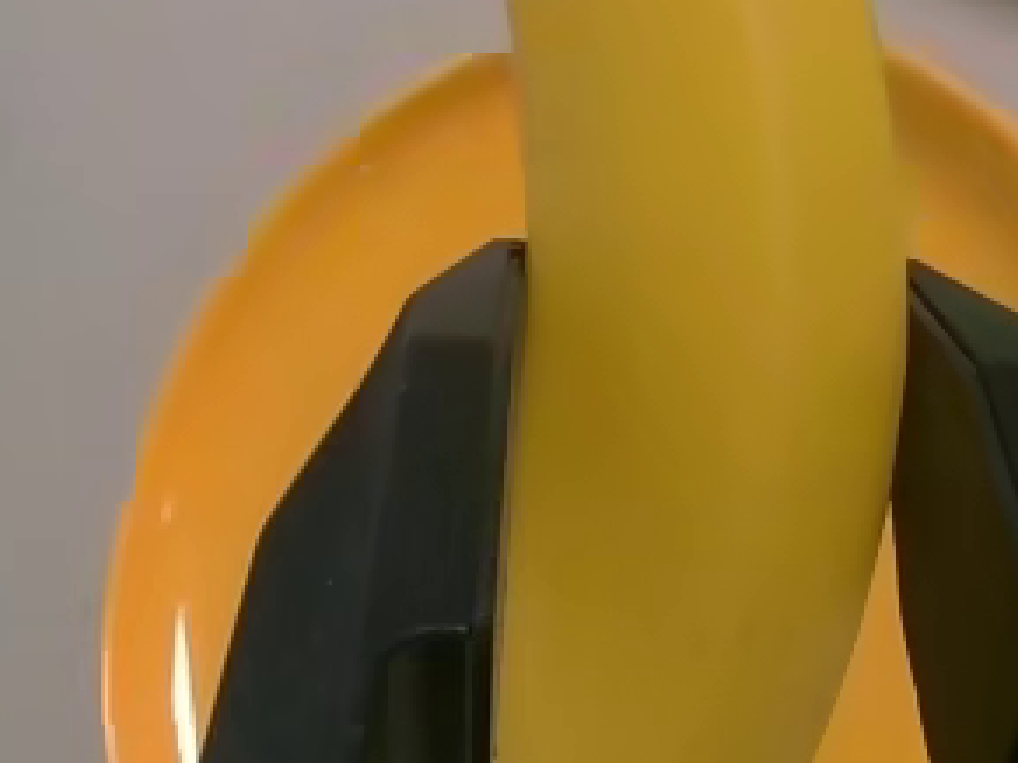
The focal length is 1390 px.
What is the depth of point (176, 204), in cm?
33.4
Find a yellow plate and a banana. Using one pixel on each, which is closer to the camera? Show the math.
Yellow plate: at (411, 194), depth ≈ 29.9 cm
Banana: at (711, 327), depth ≈ 10.5 cm
Comparison: 10.5 < 29.9
Answer: banana
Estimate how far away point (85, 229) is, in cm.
34.5
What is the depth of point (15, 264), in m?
0.35
